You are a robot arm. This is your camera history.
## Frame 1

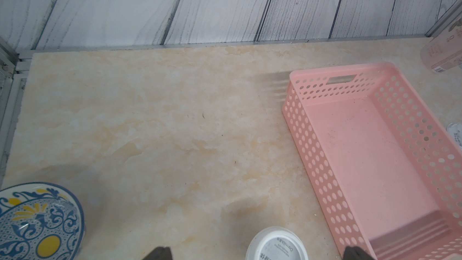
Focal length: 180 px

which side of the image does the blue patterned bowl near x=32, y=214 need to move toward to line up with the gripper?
Right
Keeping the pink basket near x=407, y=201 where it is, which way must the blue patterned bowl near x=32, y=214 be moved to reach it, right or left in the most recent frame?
Right
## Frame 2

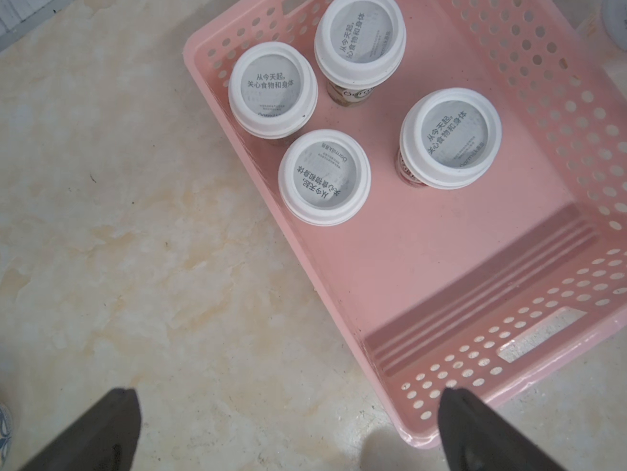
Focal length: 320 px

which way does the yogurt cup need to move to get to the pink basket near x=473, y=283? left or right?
Right
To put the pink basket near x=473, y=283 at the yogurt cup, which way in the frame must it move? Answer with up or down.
Up
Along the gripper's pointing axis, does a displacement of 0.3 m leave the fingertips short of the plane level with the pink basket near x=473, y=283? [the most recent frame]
No
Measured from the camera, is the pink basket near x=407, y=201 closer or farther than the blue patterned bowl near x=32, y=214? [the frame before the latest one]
Farther
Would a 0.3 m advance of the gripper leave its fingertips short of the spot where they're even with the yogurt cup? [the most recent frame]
No
